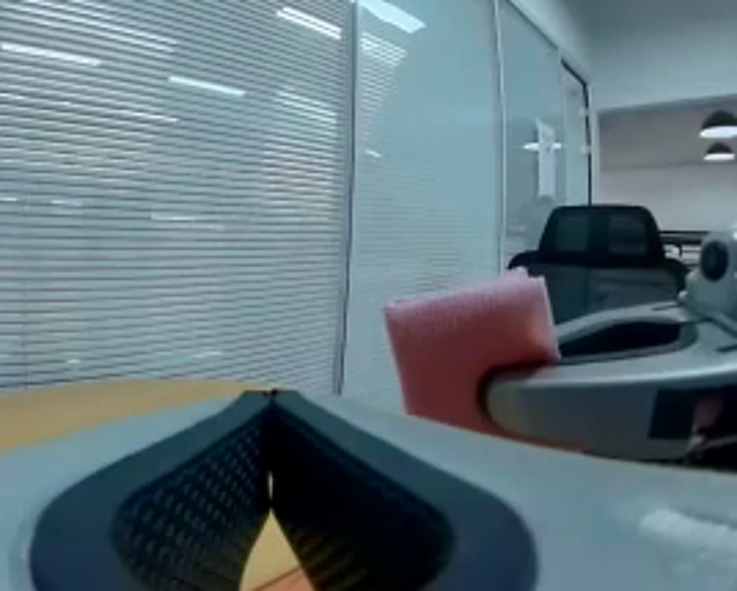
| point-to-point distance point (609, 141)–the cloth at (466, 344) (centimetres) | 482.7 |
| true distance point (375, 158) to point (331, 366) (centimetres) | 72.1 |
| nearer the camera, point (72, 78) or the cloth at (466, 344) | cloth at (466, 344) |
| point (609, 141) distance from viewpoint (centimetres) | 398.7 |
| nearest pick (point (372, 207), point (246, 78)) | point (246, 78) |
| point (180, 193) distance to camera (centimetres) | 90.3 |
